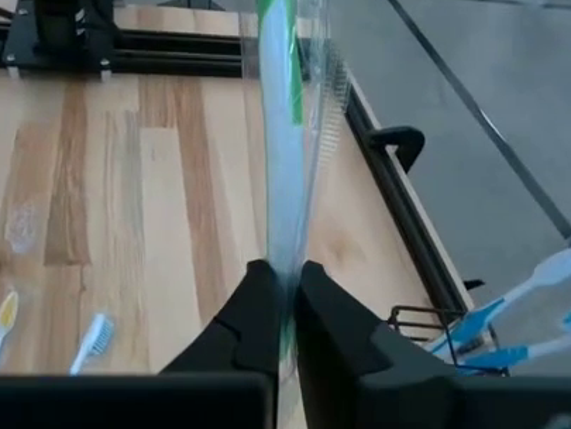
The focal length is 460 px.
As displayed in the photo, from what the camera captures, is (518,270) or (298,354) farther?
(518,270)

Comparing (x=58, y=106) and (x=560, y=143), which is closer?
(x=58, y=106)

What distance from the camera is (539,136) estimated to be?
2333 millimetres

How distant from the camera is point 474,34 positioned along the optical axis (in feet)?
9.456

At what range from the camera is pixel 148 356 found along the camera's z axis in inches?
14.07

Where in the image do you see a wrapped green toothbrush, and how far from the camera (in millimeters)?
(279,103), 105 millimeters

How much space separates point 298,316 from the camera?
0.290ft

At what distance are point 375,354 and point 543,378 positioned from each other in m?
0.029

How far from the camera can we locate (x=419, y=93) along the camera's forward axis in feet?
7.576

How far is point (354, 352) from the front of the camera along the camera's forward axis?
0.066 metres

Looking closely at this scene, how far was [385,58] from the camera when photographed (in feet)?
8.046

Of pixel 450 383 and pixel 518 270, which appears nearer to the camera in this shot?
pixel 450 383

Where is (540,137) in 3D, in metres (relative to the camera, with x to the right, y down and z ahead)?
(1.227, -0.375, 2.325)

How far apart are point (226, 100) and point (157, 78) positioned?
0.095 meters

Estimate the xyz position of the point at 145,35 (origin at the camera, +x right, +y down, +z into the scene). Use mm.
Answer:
(-189, -242, 597)

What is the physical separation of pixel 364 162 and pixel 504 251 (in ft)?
4.586

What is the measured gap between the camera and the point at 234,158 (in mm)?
519

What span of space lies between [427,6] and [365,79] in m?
1.122
